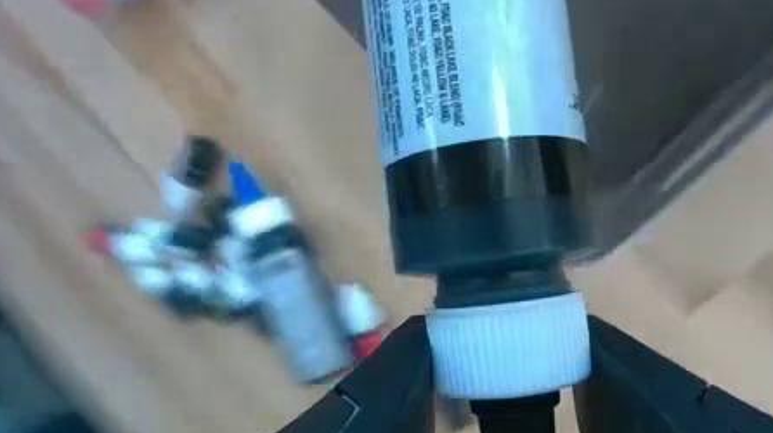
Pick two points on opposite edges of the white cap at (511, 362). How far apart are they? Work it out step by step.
Real size: about 1.4 cm
Edge pixels: (504, 303), (516, 398)
Apparent size = sqrt((516 - 504)^2 + (398 - 303)^2) = 96 px
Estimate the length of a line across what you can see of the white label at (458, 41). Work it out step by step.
Real size: about 3.4 cm
Edge pixels: (369, 53), (567, 28)
Apparent size = sqrt((567 - 369)^2 + (53 - 28)^2) = 200 px
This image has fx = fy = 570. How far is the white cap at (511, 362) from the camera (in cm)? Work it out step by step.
Distance = focal length * real size / apparent size = 570 * 1.4 / 96 = 8.3 cm
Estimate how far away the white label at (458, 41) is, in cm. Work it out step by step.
Distance = focal length * real size / apparent size = 570 * 3.4 / 200 = 9.7 cm
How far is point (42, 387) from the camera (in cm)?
45.9
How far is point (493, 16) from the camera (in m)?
0.09
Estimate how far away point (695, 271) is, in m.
0.23
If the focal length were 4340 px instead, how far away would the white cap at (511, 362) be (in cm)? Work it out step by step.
Distance = focal length * real size / apparent size = 4340 * 1.4 / 96 = 63.3 cm
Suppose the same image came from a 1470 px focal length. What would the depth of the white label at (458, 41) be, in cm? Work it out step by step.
Distance = focal length * real size / apparent size = 1470 * 3.4 / 200 = 25.0 cm
